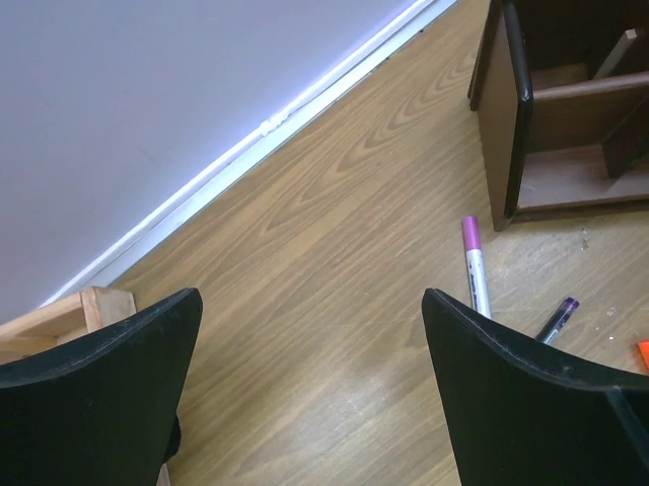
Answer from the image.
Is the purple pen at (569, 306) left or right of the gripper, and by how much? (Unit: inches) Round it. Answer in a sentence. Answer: The side-to-side move that centers the gripper on the purple pen at (569, 306) is 8 in to the right.
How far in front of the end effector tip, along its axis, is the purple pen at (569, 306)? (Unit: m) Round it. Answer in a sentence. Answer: The approach-axis offset between the TCP and the purple pen at (569, 306) is 0.08 m.
